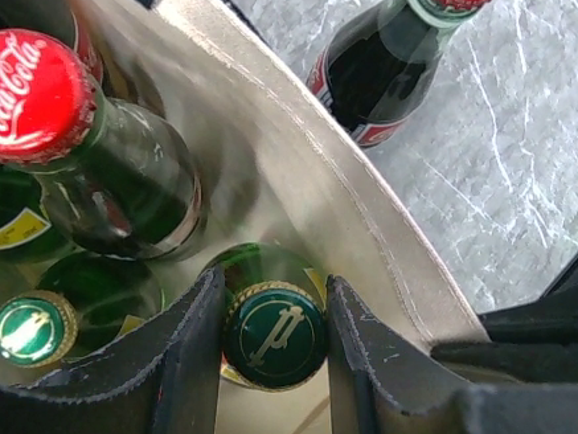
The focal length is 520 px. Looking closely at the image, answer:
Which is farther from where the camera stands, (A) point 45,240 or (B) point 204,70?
(A) point 45,240

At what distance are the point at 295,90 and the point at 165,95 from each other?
145 mm

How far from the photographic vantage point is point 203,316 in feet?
0.364

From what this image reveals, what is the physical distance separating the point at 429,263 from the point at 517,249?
1.021ft

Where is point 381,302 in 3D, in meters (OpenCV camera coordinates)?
(0.033, 0.030, 0.182)

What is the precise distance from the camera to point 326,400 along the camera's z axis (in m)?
0.373

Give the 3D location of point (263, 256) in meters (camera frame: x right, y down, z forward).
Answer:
(-0.008, 0.013, 0.170)

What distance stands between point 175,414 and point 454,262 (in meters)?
0.358

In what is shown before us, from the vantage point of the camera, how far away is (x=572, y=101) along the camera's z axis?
1.446 ft

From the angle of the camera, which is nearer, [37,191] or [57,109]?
[57,109]

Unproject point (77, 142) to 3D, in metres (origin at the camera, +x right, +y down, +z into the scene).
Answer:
(-0.045, -0.016, 0.112)

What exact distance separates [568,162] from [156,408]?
44.6 centimetres

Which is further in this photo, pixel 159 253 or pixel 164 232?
pixel 159 253

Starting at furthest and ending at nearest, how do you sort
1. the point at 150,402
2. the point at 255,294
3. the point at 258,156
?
the point at 258,156
the point at 255,294
the point at 150,402

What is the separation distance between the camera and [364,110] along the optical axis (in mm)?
254

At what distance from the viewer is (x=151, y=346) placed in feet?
0.298

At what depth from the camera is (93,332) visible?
23.9 centimetres

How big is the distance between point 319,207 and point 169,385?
4.51 inches

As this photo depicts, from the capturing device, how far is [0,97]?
103 mm

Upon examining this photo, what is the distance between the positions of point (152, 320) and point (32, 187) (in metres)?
0.199

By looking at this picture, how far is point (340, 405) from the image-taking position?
11.2 centimetres

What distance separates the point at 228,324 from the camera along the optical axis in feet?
0.430

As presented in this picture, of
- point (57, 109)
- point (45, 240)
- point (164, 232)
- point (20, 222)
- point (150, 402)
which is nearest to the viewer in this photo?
point (150, 402)
